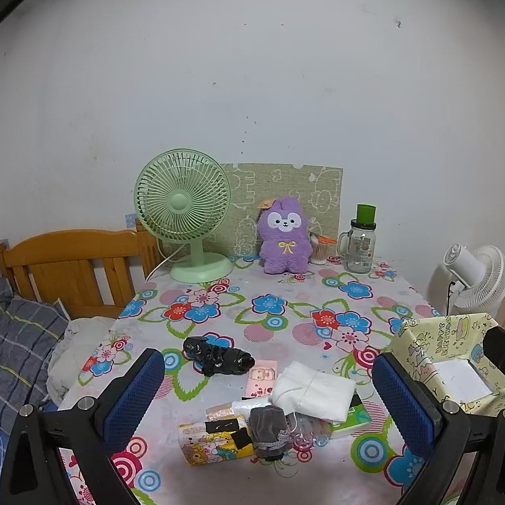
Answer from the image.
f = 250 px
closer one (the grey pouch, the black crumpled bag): The grey pouch.
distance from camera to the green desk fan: 48 centimeters.
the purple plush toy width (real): 13 centimeters.
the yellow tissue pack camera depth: 20 centimeters.
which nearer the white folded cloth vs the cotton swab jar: The white folded cloth.
